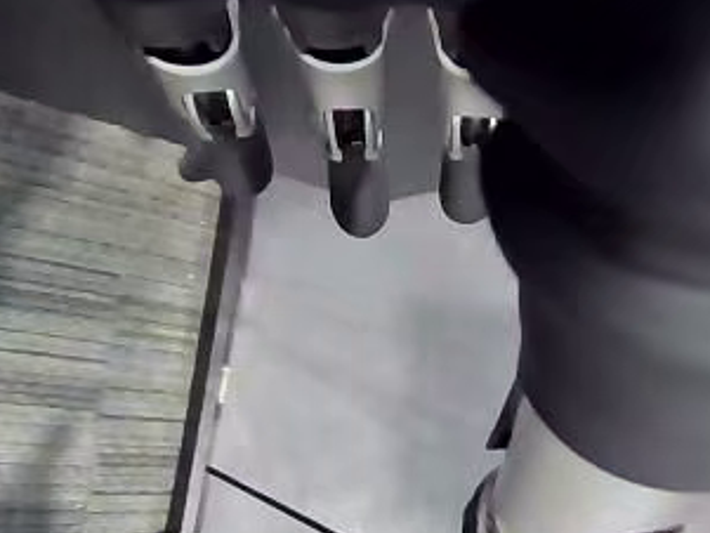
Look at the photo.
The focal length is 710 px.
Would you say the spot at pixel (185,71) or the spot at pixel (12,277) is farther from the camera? spot at pixel (12,277)
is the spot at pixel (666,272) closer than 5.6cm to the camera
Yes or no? No
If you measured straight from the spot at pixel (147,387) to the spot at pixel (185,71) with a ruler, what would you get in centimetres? 55.6
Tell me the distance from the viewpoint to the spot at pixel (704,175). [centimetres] 6.6
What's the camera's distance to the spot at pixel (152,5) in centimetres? 10.2
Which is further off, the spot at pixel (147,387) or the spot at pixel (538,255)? spot at pixel (147,387)
